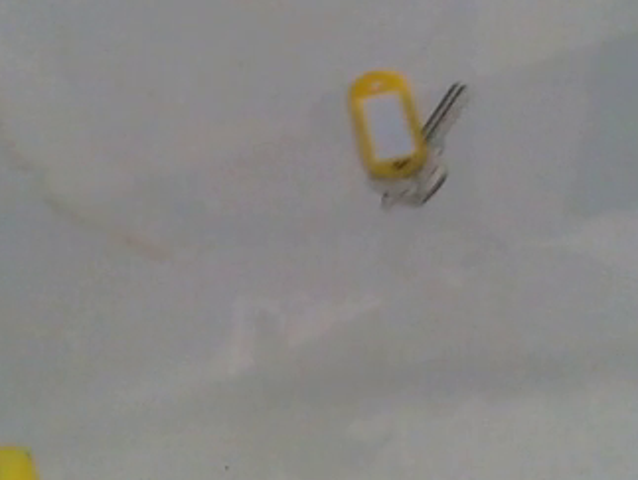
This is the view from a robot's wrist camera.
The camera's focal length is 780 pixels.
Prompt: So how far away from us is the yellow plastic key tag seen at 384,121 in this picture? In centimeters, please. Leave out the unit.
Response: 27.4

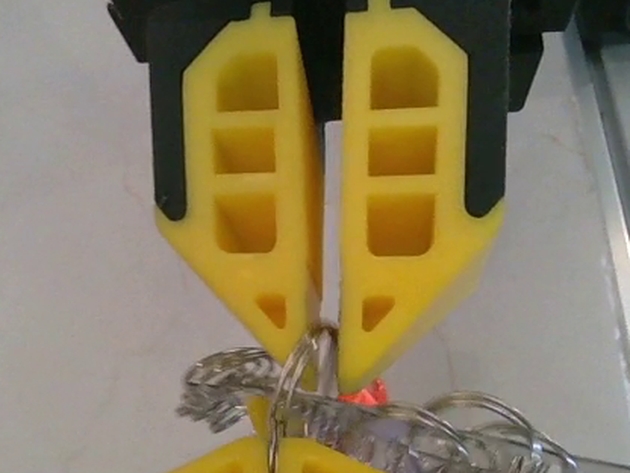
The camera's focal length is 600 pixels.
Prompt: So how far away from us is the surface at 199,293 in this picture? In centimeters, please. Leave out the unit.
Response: 32.5

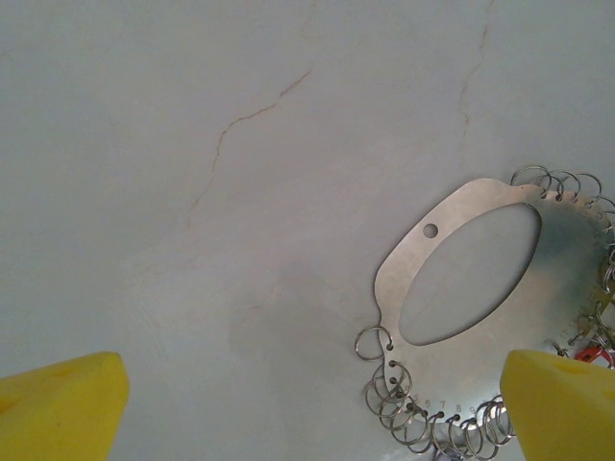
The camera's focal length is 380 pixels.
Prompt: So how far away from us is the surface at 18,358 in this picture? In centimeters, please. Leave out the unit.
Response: 22.1

